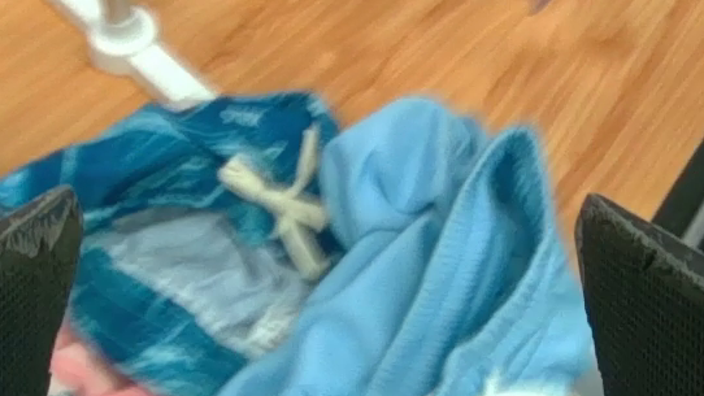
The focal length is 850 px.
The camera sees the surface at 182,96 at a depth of 666 mm.
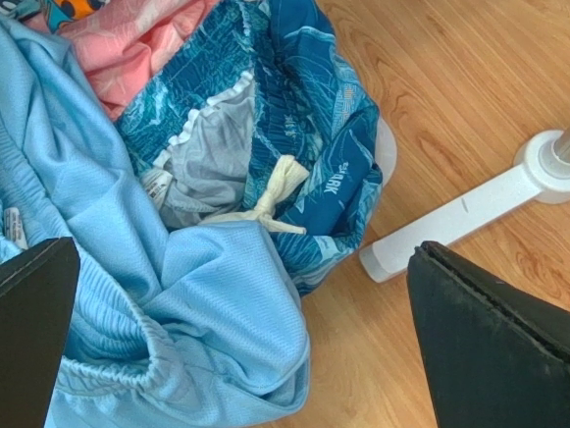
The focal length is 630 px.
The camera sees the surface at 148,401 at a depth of 340 mm.
